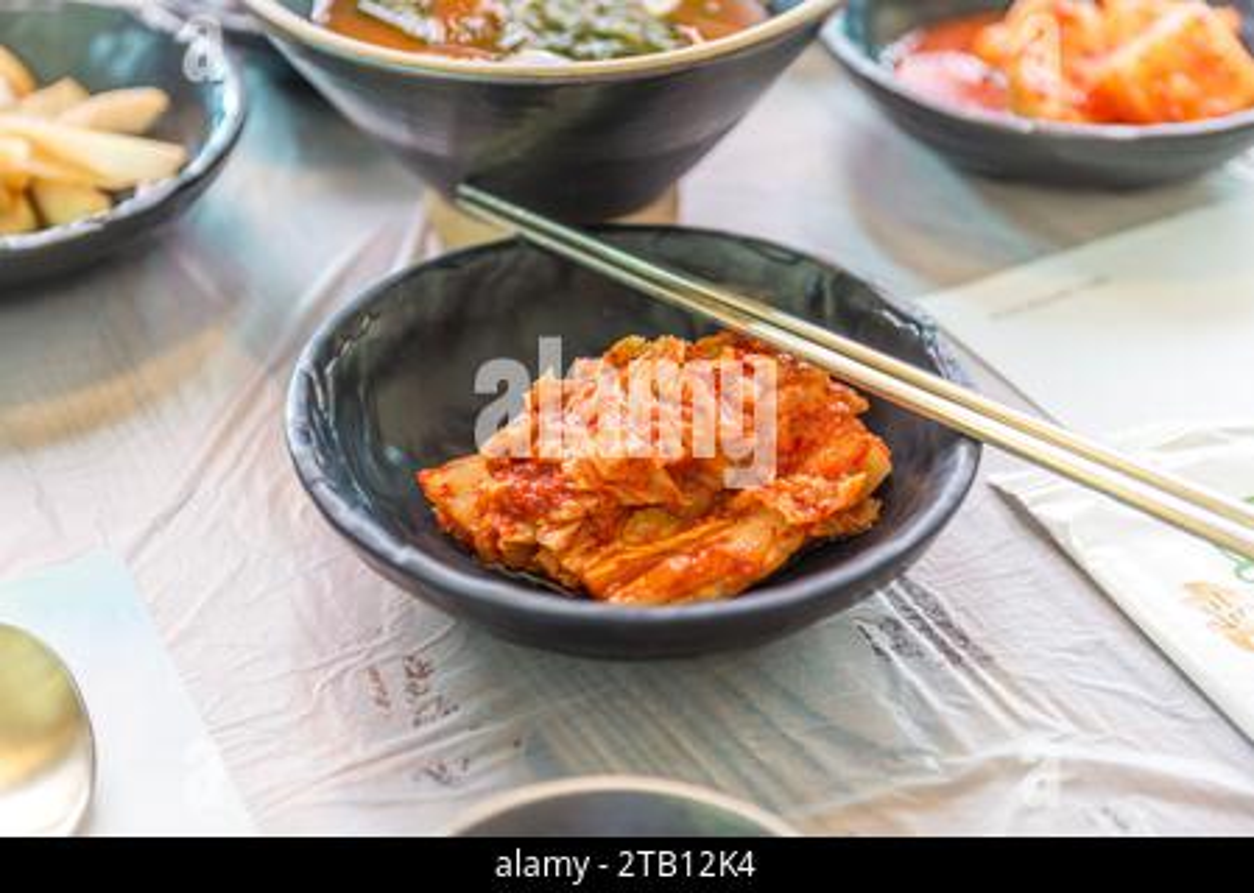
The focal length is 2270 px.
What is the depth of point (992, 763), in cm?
38.0
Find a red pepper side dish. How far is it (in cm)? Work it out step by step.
Position in the image: (666, 486)
Edge pixels: (437, 509), (883, 447)
Span in pixels = √((883 − 437)² + (509 − 447)²) = 450 px
True span ≈ 7.7 cm
Depth = focal length × true span ÷ span in pixels = 2270 × 7.7 ÷ 450 = 38.8 cm
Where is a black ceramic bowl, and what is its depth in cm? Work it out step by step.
Position in the image: (529, 297)
Edge pixels: (289, 403), (976, 464)
Span in pixels = √((976 − 289)² + (464 − 403)²) = 690 px
True span ≈ 12.7 cm
Depth = focal length × true span ÷ span in pixels = 2270 × 12.7 ÷ 690 = 41.8 cm
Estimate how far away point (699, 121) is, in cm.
44.4
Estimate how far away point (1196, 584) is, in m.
0.407
